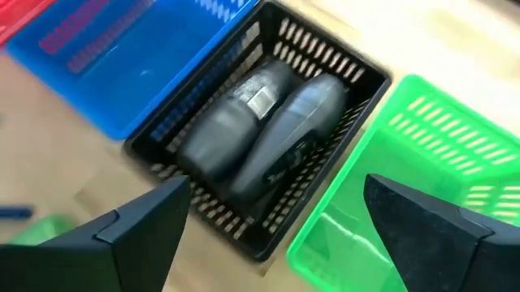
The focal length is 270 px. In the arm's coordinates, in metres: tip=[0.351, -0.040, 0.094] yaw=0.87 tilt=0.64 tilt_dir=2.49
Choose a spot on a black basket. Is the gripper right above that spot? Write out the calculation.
Black basket: pixel (268, 242)
Going straight down, the gripper lands at: (278, 202)
Error right in the picture ≈ -0.006 m
Error up in the picture ≈ -0.025 m
Picture right, in the arm's axes = (cos(yaw), sin(yaw)) = (cos(0.87), sin(0.87)) = (0.645, 0.764)
Picture up, in the arm's axes = (-sin(yaw), cos(yaw)) = (-0.764, 0.645)
Move = error right × picture right + error up × picture up = -0.006 × (0.645, 0.764) + (-0.025) × (-0.764, 0.645) = (0.015, -0.021) m
Goal = tip + move = (0.351, -0.040) + (0.015, -0.021) = (0.366, -0.061) m
Distance to move = √(0.015² + (-0.021)²) = 0.026 m
Lined up (within 0.02 m)? 0.026 ≥ 0.02, so no
